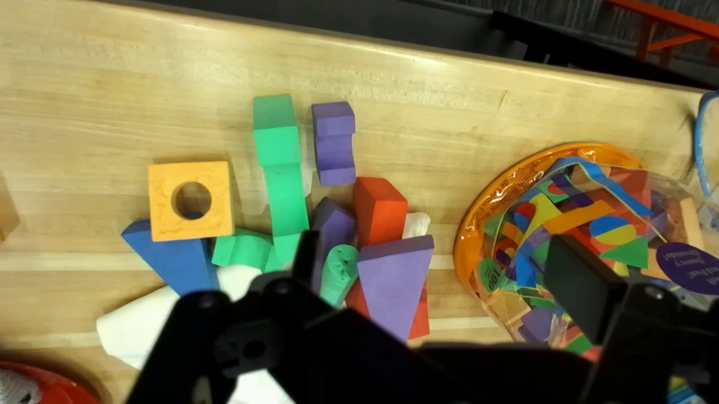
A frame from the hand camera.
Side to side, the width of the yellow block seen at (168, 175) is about 7.4 cm.
